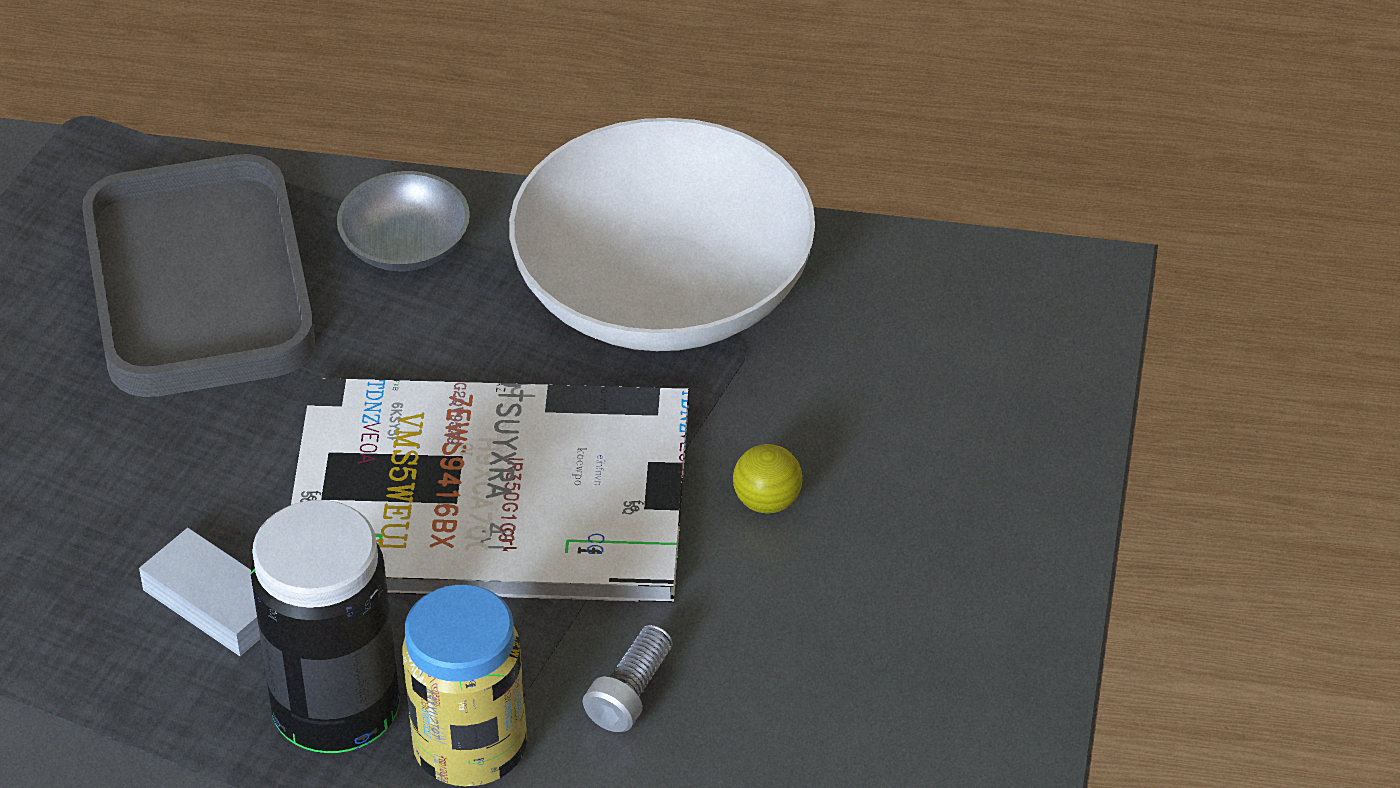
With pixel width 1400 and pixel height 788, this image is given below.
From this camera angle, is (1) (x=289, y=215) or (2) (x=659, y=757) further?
(1) (x=289, y=215)

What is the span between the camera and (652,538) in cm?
221.7

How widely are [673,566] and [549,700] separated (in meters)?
0.108

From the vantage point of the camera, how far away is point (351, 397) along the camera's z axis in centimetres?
229.5

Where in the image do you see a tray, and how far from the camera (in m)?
(197, 275), 2.381 m

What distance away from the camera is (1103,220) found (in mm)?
3316

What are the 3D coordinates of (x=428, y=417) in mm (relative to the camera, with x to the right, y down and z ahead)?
(-159, 14, 2283)

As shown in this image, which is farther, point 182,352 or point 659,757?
point 182,352

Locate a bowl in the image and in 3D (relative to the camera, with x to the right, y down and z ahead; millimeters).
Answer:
(403, 220), at (-183, -107, 2410)

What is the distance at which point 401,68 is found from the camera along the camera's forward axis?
11.348ft

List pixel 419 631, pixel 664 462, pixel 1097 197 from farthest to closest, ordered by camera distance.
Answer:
pixel 1097 197, pixel 664 462, pixel 419 631

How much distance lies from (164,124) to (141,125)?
0.020 meters

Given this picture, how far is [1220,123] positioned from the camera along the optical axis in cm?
339.5

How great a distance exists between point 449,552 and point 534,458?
0.085 meters

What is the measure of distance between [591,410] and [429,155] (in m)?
1.132

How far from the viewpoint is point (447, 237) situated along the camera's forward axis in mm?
2396

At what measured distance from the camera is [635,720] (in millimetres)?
2133

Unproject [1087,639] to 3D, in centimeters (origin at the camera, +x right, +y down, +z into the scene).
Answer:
(21.6, 13.7, 218.2)

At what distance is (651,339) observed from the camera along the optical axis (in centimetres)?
228.1
